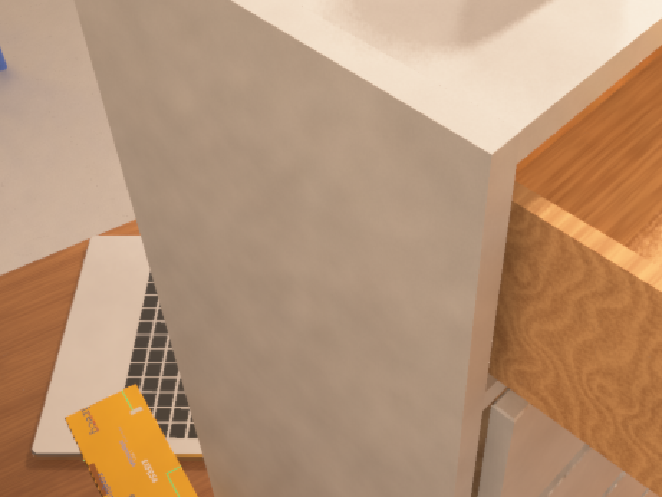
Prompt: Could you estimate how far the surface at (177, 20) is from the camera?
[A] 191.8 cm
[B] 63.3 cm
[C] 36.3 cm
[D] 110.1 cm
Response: C

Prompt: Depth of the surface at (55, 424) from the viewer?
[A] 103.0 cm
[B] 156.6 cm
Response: A

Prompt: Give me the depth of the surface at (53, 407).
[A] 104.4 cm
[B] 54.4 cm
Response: A

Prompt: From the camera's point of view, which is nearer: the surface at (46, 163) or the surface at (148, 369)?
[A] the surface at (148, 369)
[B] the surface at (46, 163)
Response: A

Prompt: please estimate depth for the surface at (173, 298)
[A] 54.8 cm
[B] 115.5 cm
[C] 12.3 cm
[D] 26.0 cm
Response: A

